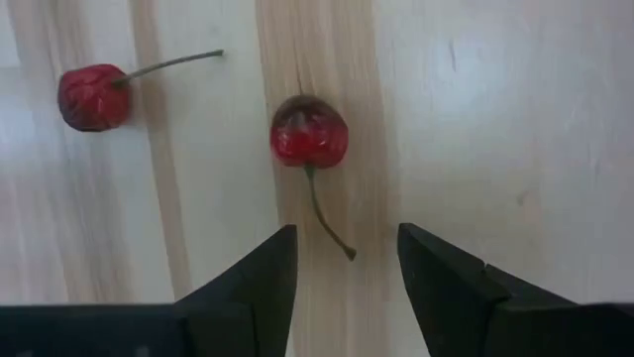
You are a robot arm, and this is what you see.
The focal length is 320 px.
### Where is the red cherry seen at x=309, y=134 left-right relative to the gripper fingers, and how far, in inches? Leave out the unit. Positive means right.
-0.5

